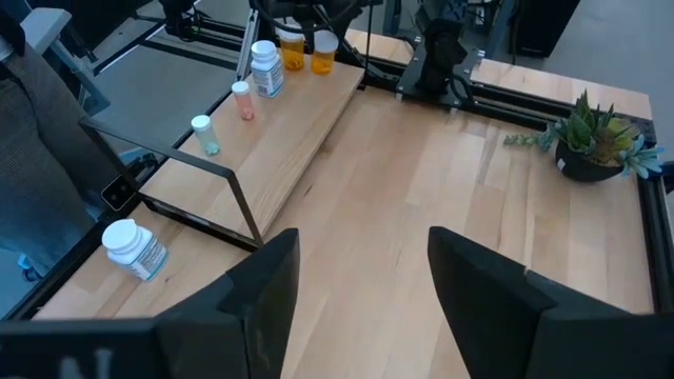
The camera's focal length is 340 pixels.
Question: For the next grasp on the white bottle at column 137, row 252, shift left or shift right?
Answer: Left

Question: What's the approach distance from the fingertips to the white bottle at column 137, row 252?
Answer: 257 millimetres

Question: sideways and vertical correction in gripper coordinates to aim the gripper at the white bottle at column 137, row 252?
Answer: Left: 254 millimetres, down: 162 millimetres

